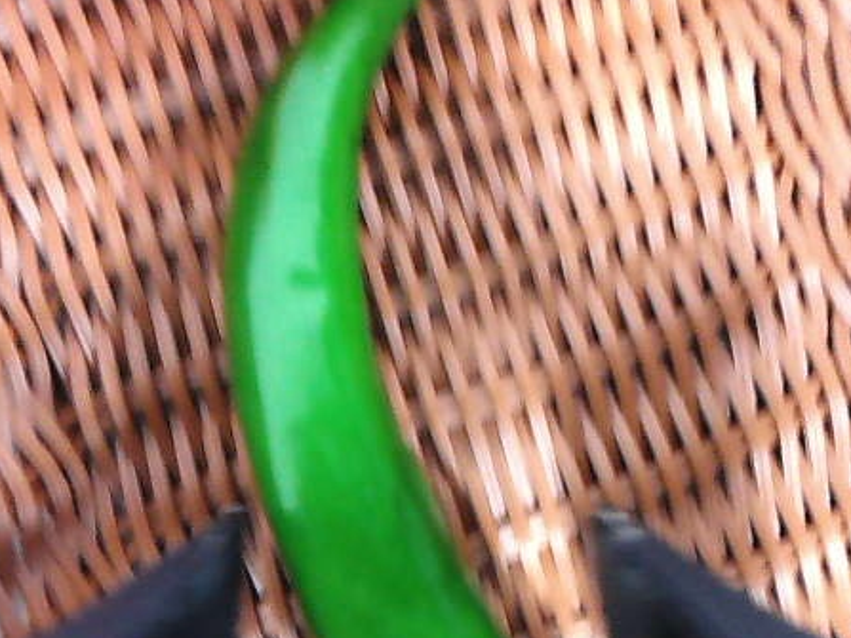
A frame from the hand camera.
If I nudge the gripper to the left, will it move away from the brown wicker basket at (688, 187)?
Yes

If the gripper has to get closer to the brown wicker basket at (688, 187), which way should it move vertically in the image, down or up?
up

